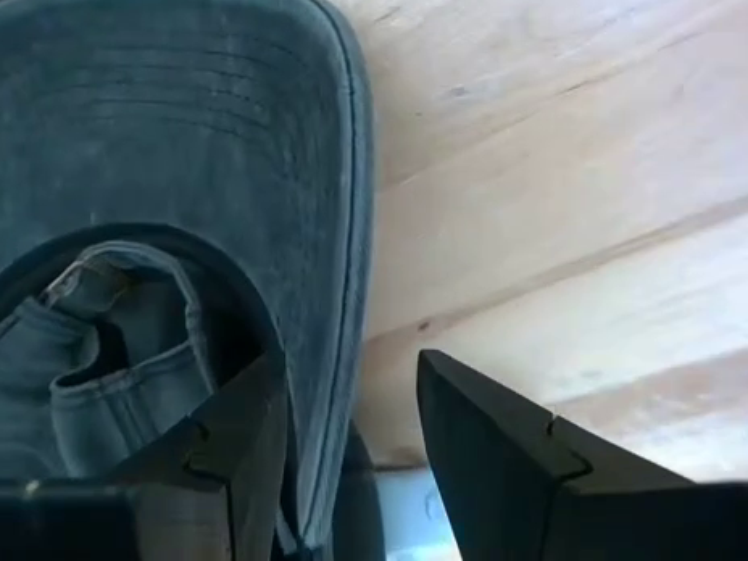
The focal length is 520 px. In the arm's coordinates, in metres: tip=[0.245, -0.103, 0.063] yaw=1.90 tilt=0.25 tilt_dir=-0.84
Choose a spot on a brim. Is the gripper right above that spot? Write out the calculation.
Brim: at (126, 102)
Spot straight below the gripper: (382, 241)
Offset right in the picture ≈ -0.083 m
Offset up in the picture ≈ 0.043 m
Picture right, in the arm's axes = (cos(yaw), sin(yaw)) = (cos(1.90), sin(1.90)) = (-0.323, 0.946)
Picture up, in the arm's axes = (-sin(yaw), cos(yaw)) = (-0.946, -0.323)
Move = offset right × picture right + offset up × picture up = -0.083 × (-0.323, 0.946) + 0.043 × (-0.946, -0.323) = (-0.014, -0.092) m
Goal = tip + move = (0.245, -0.103) + (-0.014, -0.092) = (0.231, -0.195) m
Distance to move = √((-0.014)² + (-0.092)²) = 0.093 m
Lined up (within 0.02 m)? 0.093 ≥ 0.02, so no
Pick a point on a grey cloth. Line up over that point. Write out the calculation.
Grey cloth: at (87, 373)
Spot straight below the gripper: (382, 241)
Offset right in the picture ≈ -0.095 m
Offset up in the picture ≈ -0.043 m
Picture right, in the arm's axes = (cos(yaw), sin(yaw)) = (cos(1.90), sin(1.90)) = (-0.323, 0.946)
Picture up, in the arm's axes = (-sin(yaw), cos(yaw)) = (-0.946, -0.323)
Move = offset right × picture right + offset up × picture up = -0.095 × (-0.323, 0.946) + (-0.043) × (-0.946, -0.323) = (0.071, -0.076) m
Goal = tip + move = (0.245, -0.103) + (0.071, -0.076) = (0.316, -0.179) m
Distance to move = √(0.071² + (-0.076)²) = 0.104 m
Lined up before the move (within 0.02 m)? 0.104 ≥ 0.02, so no
